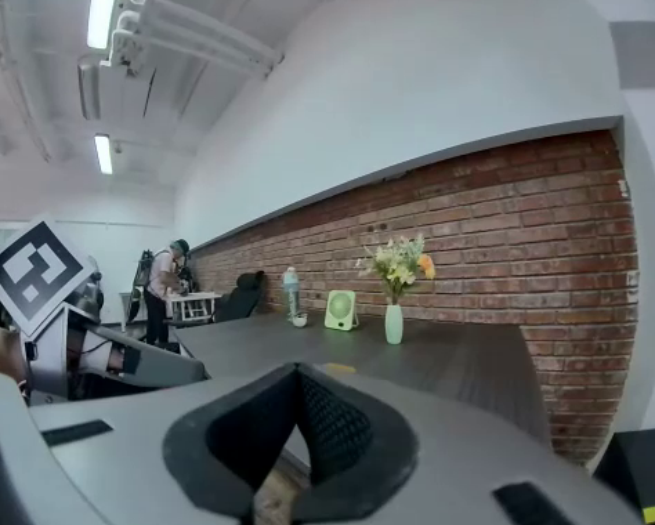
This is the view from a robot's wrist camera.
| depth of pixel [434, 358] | 51 centimeters |
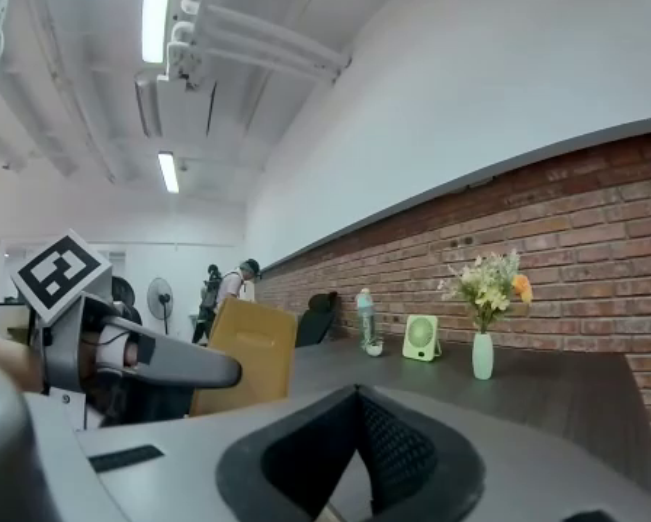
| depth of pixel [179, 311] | 391 centimeters |
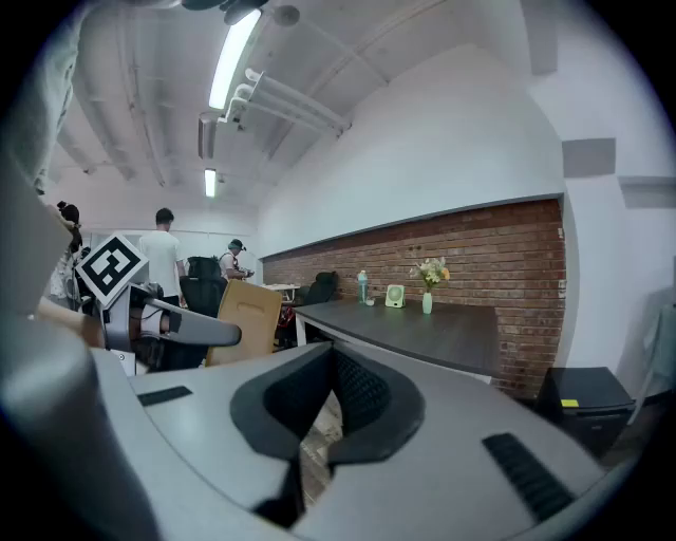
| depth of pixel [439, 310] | 92 centimeters |
